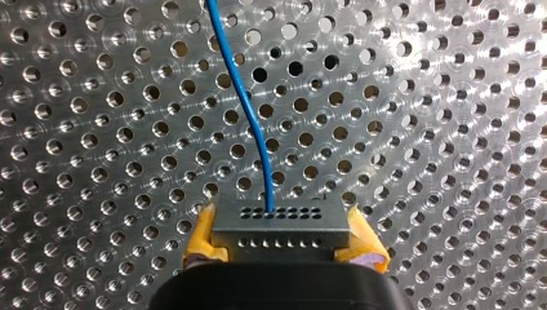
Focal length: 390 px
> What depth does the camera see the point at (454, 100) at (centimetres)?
22 centimetres
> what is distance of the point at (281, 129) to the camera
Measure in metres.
0.22 metres
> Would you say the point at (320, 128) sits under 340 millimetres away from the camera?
Yes
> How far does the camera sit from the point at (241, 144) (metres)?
0.22 metres
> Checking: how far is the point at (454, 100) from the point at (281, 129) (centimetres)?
10 centimetres
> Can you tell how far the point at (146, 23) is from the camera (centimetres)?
21 centimetres
